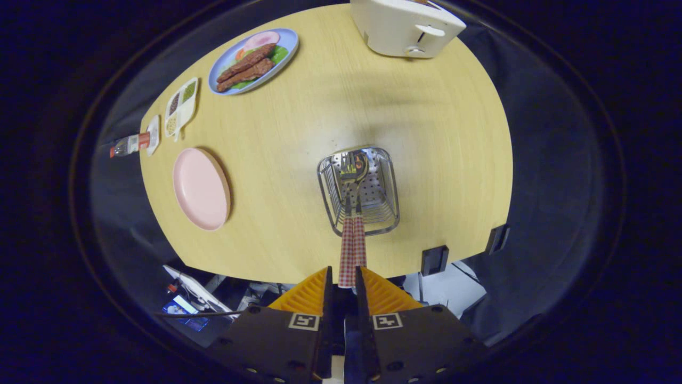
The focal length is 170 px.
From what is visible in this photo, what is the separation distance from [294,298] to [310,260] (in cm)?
27.6

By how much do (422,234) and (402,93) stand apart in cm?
30.0

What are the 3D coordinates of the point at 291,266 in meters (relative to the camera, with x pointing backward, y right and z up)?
(-0.356, -0.128, -0.189)

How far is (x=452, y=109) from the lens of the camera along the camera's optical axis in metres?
0.221

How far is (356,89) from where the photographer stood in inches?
8.71

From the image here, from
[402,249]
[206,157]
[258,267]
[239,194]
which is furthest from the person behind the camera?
[258,267]

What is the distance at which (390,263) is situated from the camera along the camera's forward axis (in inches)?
13.22

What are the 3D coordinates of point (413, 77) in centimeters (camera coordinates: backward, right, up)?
(-20.5, 11.6, 23.3)

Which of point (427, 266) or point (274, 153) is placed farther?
point (427, 266)

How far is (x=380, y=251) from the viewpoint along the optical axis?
0.324 m

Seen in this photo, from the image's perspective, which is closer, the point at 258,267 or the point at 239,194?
the point at 239,194

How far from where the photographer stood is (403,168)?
266mm

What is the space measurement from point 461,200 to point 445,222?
0.059 meters

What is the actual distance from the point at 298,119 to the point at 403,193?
224mm

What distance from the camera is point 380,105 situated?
0.757 ft

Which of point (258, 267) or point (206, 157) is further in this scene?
point (258, 267)

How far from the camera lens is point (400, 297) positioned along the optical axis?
84 millimetres

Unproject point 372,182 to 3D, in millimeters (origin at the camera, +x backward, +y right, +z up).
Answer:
(-268, 42, 25)

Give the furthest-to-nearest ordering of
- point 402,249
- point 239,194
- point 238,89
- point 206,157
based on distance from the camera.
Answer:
1. point 402,249
2. point 239,194
3. point 206,157
4. point 238,89

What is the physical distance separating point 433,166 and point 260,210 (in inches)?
13.04

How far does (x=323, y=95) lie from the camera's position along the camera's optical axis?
22.6 centimetres

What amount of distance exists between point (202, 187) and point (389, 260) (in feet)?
1.505

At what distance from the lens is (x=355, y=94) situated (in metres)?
0.225
